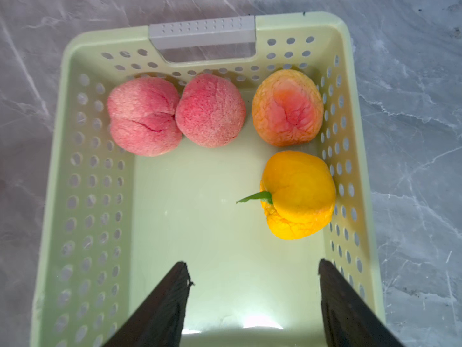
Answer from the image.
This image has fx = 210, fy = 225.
If the robot exchanged the positions of the green leaf at column 262, row 196 and the cleft pink peach at column 145, row 121, would the cleft pink peach at column 145, row 121 appear on the left or right of the green leaf at column 262, row 196?
right

In the camera image, which way should you not move to go from the cleft pink peach at column 145, row 121 toward the green leaf at column 262, row 196, right or left?
left

Pulling the pale green perforated plastic basket at column 96, row 196 toward the side edge of the photo it's farthest from: right or left?
right

If y counts upward from the bottom of the image, does min(y of the cleft pink peach at column 145, row 121, y of the green leaf at column 262, row 196) equal the y of the cleft pink peach at column 145, row 121?
no

